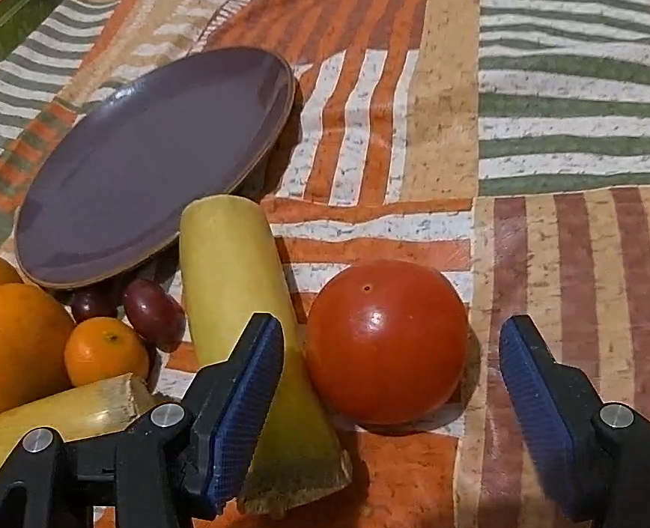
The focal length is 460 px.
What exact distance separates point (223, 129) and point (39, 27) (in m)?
0.373

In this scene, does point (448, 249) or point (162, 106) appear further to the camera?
point (162, 106)

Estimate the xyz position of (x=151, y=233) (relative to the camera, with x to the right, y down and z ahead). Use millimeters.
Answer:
(-80, -12, 203)

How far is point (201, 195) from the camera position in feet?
0.688

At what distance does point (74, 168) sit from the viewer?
27.1 centimetres

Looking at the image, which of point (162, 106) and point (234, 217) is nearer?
point (234, 217)

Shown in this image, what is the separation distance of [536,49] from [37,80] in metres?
0.468

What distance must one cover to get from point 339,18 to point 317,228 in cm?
17.3

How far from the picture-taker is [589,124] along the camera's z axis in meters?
0.180

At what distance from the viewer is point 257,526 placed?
124 millimetres

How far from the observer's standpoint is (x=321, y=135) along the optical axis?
219 millimetres

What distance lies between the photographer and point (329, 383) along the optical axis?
0.125m

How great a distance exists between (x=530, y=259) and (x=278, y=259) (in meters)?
0.088

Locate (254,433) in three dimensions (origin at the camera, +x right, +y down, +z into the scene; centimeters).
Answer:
(-1.5, 3.5, 9.1)

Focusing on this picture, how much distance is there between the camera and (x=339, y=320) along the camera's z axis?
12.3 cm

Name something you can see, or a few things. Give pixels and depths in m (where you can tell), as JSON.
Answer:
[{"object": "red tomato", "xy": [385, 338], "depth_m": 0.117}, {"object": "banana", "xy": [240, 314]}, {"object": "blanket", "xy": [588, 93], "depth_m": 0.186}]

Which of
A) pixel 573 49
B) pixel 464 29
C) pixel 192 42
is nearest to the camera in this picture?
pixel 573 49

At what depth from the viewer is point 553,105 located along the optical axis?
190mm
